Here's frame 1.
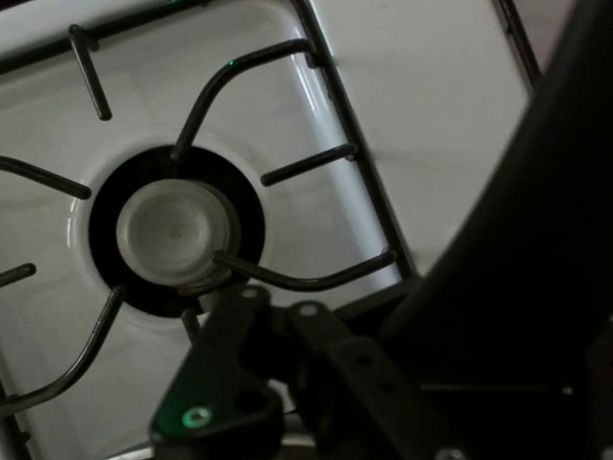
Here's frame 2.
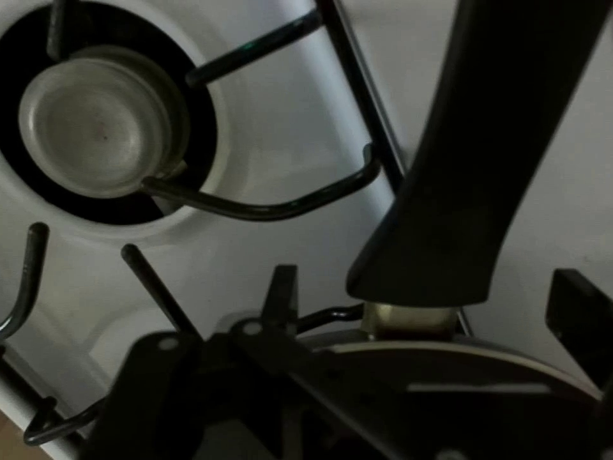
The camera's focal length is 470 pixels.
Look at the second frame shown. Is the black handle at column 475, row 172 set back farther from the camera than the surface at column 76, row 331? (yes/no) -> No.
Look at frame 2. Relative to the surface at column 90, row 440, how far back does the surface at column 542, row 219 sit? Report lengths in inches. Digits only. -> 5.6
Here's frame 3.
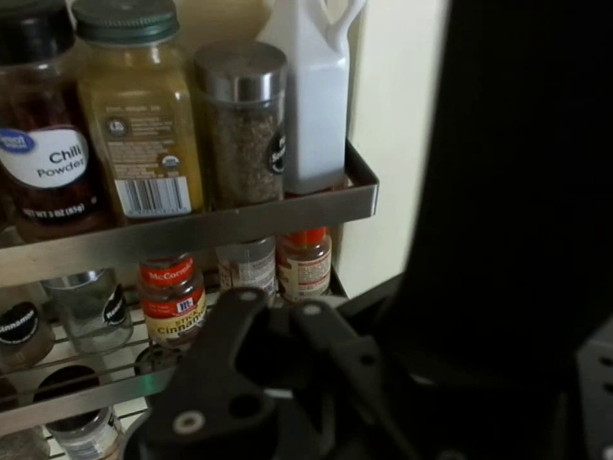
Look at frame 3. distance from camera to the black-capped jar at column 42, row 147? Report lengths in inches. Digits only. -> 8.4
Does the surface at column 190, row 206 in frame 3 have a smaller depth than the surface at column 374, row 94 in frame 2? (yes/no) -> No.
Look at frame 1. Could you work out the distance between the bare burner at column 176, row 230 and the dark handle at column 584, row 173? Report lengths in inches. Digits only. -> 9.2
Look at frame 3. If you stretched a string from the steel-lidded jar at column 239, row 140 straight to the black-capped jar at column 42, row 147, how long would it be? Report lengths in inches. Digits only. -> 3.4
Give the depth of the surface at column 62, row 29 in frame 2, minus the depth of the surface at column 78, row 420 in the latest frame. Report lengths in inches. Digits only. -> -5.6
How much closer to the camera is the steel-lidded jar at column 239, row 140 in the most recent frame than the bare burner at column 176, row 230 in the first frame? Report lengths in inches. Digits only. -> 1.4
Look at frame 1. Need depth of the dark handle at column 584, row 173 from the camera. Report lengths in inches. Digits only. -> 2.7
